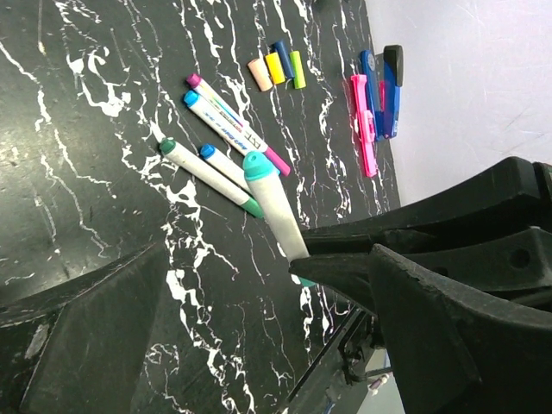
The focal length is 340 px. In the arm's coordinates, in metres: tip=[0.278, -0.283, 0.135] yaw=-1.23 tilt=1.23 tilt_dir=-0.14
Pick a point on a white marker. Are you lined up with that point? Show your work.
White marker: pixel (185, 159)
Going straight down, the gripper lands at: (120, 250)
Gap right in the picture ≈ 0.041 m
Gap up in the picture ≈ 0.069 m
Picture right, in the arm's axes = (cos(yaw), sin(yaw)) = (cos(-1.23), sin(-1.23)) = (0.334, -0.942)
Picture up, in the arm's axes = (-sin(yaw), cos(yaw)) = (0.942, 0.334)
Move = gap right · picture right + gap up · picture up = 0.041 · (0.334, -0.942) + 0.069 · (0.942, 0.334) = (0.079, -0.016) m
Target = tip + move = (0.278, -0.283) + (0.079, -0.016) = (0.357, -0.299) m
Length of the move = √(0.079² + (-0.016)²) = 0.081 m
Lined up (within 0.02 m)? 0.081 ≥ 0.02, so no
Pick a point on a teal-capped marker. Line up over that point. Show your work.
Teal-capped marker: pixel (261, 176)
Going straight down, the gripper lands at: (120, 250)
Gap right in the picture ≈ -0.015 m, after correcting for the viewing angle (in raw pixels, the point is right of the landing spot)
Gap up in the picture ≈ 0.031 m
Picture right, in the arm's axes = (cos(yaw), sin(yaw)) = (cos(-1.23), sin(-1.23)) = (0.334, -0.942)
Picture up, in the arm's axes = (-sin(yaw), cos(yaw)) = (0.942, 0.334)
Move = gap right · picture right + gap up · picture up = -0.015 · (0.334, -0.942) + 0.031 · (0.942, 0.334) = (0.024, 0.024) m
Target = tip + move = (0.278, -0.283) + (0.024, 0.024) = (0.302, -0.259) m
Length of the move = √(0.024² + 0.024²) = 0.034 m
Lined up to begin with (within 0.02 m)? 0.034 ≥ 0.02, so no
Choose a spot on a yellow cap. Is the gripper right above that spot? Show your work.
Yellow cap: pixel (272, 59)
Going straight down, the gripper lands at: (120, 250)
Gap right in the picture ≈ 0.146 m
Gap up in the picture ≈ 0.200 m
Picture right, in the arm's axes = (cos(yaw), sin(yaw)) = (cos(-1.23), sin(-1.23)) = (0.334, -0.942)
Picture up, in the arm's axes = (-sin(yaw), cos(yaw)) = (0.942, 0.334)
Move = gap right · picture right + gap up · picture up = 0.146 · (0.334, -0.942) + 0.200 · (0.942, 0.334) = (0.237, -0.071) m
Target = tip + move = (0.278, -0.283) + (0.237, -0.071) = (0.515, -0.354) m
Length of the move = √(0.237² + (-0.071)²) = 0.247 m
Lined up (within 0.02 m)? 0.247 ≥ 0.02, so no
